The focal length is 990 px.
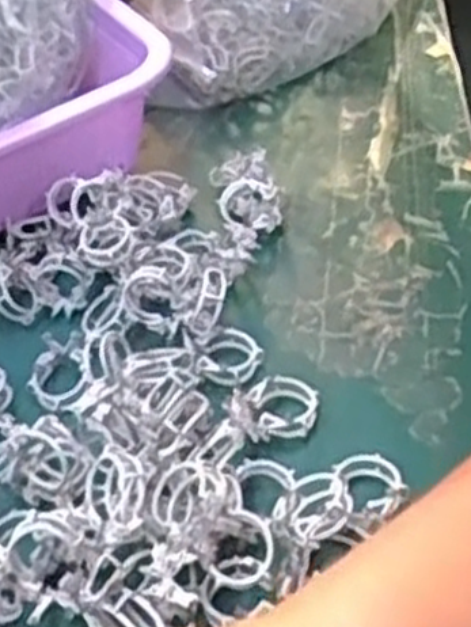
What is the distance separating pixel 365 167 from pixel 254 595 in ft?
0.781

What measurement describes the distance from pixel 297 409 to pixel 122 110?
164 mm

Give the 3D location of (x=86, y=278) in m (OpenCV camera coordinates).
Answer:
(-0.066, -0.015, 0.437)

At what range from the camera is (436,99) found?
53.3 cm

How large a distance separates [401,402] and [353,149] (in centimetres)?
16.4

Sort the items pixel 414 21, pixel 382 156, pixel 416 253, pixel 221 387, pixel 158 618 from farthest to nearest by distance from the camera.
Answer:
pixel 414 21 → pixel 382 156 → pixel 416 253 → pixel 221 387 → pixel 158 618

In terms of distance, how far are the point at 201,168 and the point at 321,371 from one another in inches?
5.87

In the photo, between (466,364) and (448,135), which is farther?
(448,135)

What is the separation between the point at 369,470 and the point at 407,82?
256 mm

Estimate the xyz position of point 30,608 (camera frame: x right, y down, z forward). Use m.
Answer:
(-0.068, 0.097, 0.337)

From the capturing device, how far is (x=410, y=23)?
593mm

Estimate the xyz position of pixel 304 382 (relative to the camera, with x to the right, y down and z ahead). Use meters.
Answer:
(0.028, 0.027, 0.409)

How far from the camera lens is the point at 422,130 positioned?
519 mm

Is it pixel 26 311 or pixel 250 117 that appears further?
pixel 250 117

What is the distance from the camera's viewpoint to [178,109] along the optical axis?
0.547 metres

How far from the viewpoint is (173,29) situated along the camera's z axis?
53.6 centimetres

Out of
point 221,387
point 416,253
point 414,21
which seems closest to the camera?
point 221,387

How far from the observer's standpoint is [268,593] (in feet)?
1.115

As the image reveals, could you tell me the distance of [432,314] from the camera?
0.431m

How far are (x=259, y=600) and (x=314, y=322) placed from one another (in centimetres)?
13.3

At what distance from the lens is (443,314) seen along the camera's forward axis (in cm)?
43.0

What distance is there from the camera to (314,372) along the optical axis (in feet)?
1.356

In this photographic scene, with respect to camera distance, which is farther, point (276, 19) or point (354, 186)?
point (276, 19)
